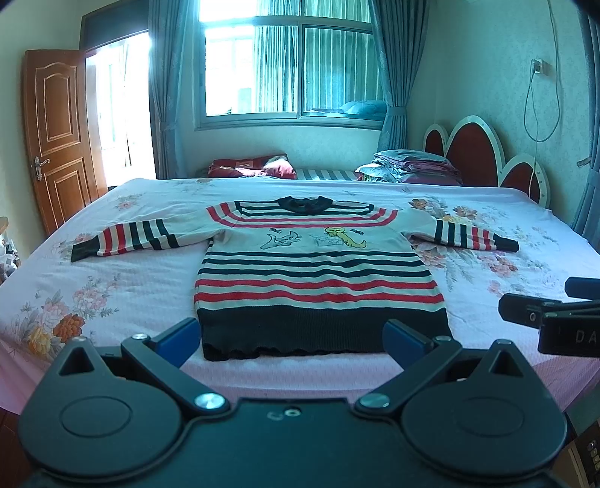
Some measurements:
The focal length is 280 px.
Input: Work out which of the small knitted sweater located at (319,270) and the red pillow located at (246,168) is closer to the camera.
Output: The small knitted sweater
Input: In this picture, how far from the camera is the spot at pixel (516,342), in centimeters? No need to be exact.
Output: Roughly 33 centimeters
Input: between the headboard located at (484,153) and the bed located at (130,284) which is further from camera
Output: The headboard
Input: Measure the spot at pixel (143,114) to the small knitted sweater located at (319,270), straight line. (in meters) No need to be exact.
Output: Roughly 3.92 meters
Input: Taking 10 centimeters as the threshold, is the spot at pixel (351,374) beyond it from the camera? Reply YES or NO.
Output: YES
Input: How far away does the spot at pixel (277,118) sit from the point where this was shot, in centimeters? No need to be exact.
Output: Roughly 219 centimeters
